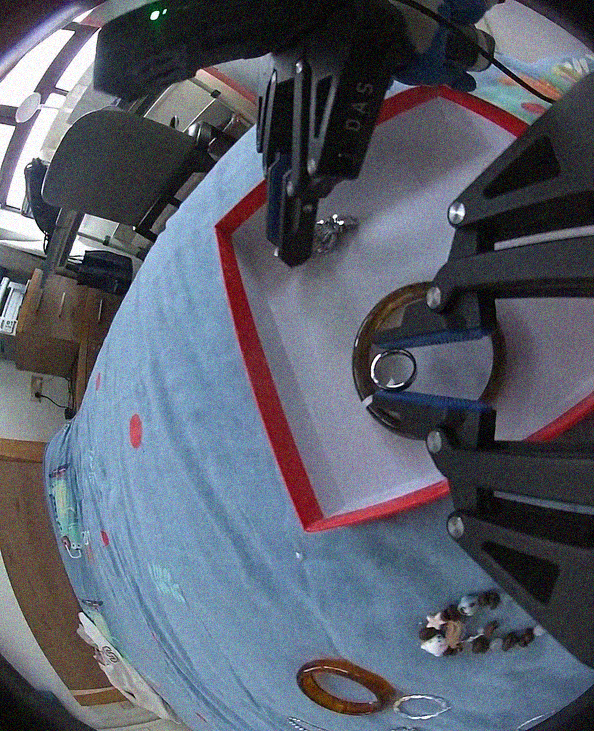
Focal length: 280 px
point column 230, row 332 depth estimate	20.7 cm.
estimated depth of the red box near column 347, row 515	10.5 cm.
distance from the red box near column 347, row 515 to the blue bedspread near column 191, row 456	16.2 cm.
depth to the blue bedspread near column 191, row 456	21.7 cm.
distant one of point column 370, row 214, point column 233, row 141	Point column 233, row 141.
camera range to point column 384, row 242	14.7 cm.
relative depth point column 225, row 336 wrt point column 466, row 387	10.0 cm.
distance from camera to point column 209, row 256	24.0 cm.
